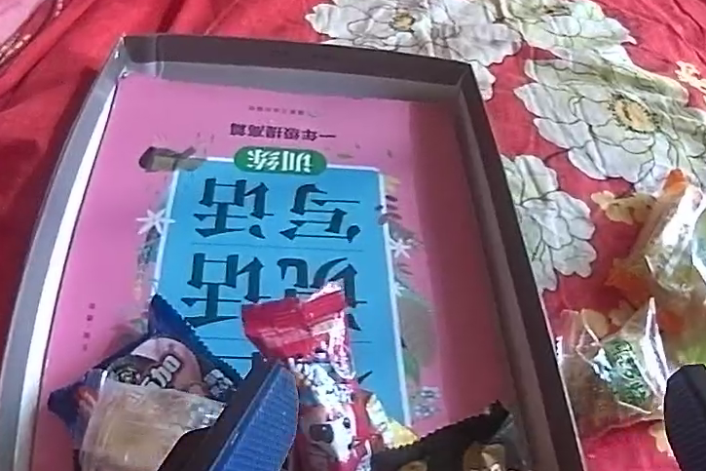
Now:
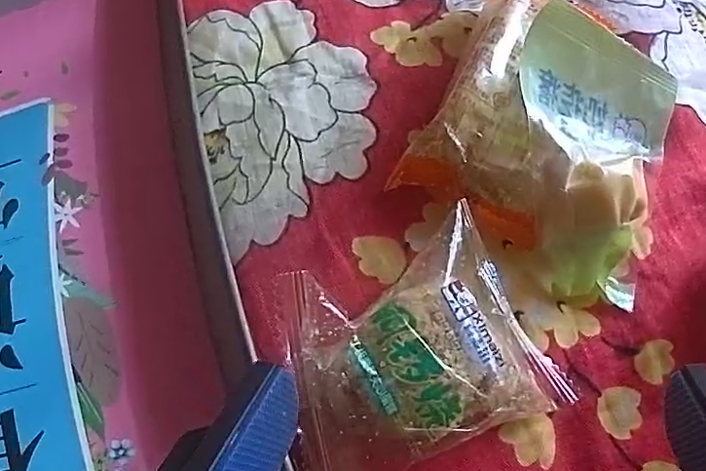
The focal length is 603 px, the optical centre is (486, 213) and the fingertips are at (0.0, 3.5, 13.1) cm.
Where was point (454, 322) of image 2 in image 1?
[649, 356]
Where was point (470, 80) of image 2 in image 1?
[659, 236]
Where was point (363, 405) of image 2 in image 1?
[593, 390]
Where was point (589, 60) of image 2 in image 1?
out of view
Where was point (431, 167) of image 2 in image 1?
[631, 279]
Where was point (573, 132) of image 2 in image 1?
out of view
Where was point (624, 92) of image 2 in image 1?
out of view
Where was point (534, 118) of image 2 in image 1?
[693, 263]
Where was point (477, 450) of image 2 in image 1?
[637, 435]
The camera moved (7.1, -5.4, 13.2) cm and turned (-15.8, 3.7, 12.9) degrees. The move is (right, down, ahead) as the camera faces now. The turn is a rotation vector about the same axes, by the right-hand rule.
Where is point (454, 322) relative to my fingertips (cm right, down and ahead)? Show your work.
Match in image 1: (649, 356)
Lens distortion: small
Corrected for the turn = (649, 356) rotated by (15.8, -3.7, -12.9) degrees = (614, 153)
Disparity in y = 153 − 322 = -169 px
Pixels from centre = 153 − 213 = -60 px
Depth = (focal length × move down − pixels from centre × move ahead) / disparity = (603 × (-5.4) − (-60) × 13.2) / (-169) = (-3256.2 − (-792)) / (-169) = -2464.2 / (-169) = 14.6 cm
Right of the camera = (x − centre x) × depth / focal length = (454 − 486) × 14.6 / 603 = -0.8 cm
Down from the camera = (y − centre y) × depth / focal length = (322 − 213) × 14.6 / 603 = 2.6 cm
Offset = (right, down, depth) − fingertips = (-0.8, 2.6, 14.6) − (0.0, 3.5, 13.1) = (-0.8, -0.9, 1.5) cm
Between the fingers? no
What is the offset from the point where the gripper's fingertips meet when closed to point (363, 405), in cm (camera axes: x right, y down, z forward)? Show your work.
Match in image 1: (593, 390)
Lens distortion: small
Corrected for the turn = (593, 390) rotated by (15.8, -3.7, -12.9) degrees = (567, 197)
Disparity in y = 197 − 405 = -208 px
Pixels from centre = 197 − 213 = -16 px
Depth = (focal length × move down − pixels from centre × move ahead) / disparity = (603 × (-5.4) − (-16) × 13.2) / (-208) = (-3256.2 − (-211.2)) / (-208) = -3045 / (-208) = 14.6 cm
Right of the camera ≈ -3.1 cm
Down from the camera ≈ 4.9 cm
Offset = (right, down, depth) − fingertips = (-3.1, 4.9, 14.6) − (0.0, 3.5, 13.1) = (-3.1, 1.4, 1.5) cm
Between the fingers? no
